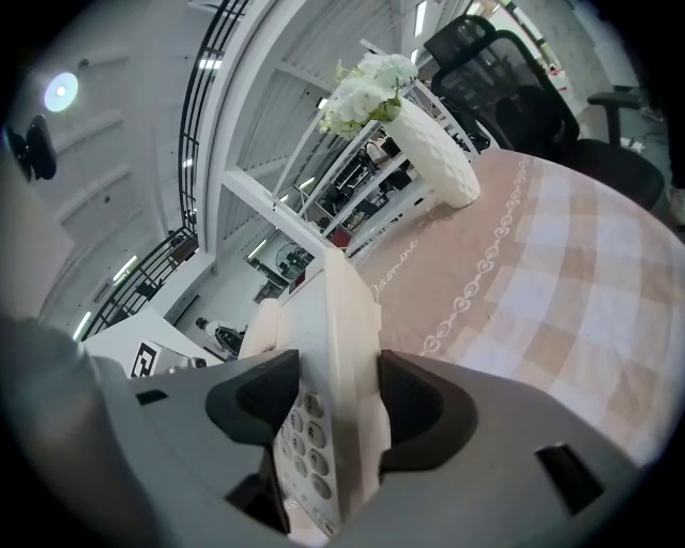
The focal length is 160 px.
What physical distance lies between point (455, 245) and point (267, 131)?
10.579 feet

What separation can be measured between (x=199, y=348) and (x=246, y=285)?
115.03 inches

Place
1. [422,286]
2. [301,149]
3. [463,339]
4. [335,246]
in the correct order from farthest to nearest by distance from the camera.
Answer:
[335,246] > [301,149] > [422,286] > [463,339]

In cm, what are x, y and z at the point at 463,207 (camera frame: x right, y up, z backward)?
(19.9, 10.4, -21.6)

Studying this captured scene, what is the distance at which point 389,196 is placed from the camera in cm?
244.4

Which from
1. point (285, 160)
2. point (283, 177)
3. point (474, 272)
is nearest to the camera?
point (474, 272)

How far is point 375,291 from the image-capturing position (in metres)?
0.29

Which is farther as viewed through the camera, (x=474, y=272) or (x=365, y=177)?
(x=365, y=177)

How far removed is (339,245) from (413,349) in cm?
223.2

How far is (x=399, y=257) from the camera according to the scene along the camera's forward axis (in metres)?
0.29

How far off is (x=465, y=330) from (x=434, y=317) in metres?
0.04

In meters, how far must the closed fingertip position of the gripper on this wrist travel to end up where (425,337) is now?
0.11

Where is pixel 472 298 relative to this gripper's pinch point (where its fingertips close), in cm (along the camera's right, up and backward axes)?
(13.7, 2.6, -2.7)

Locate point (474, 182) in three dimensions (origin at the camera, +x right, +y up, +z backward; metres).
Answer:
(0.200, 0.134, -0.184)

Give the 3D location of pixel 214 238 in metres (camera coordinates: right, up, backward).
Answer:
(-2.512, 0.656, -2.686)

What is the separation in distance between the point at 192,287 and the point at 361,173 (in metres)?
6.24

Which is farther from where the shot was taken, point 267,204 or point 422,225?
point 267,204

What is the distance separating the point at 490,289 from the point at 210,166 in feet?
9.25

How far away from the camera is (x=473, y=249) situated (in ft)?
0.54

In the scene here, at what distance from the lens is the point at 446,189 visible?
0.21 meters

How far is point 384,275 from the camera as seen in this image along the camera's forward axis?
0.974 ft

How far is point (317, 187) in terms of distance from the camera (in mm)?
1646

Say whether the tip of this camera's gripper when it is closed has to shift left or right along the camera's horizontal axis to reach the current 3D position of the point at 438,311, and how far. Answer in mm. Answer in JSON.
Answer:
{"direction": "right", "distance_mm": 113}

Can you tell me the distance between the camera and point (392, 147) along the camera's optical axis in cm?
170.2

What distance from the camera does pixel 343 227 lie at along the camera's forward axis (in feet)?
8.15

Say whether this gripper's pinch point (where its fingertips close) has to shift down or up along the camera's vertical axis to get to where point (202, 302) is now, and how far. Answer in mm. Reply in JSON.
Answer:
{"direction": "down", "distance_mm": 732}

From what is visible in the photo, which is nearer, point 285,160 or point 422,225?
point 422,225
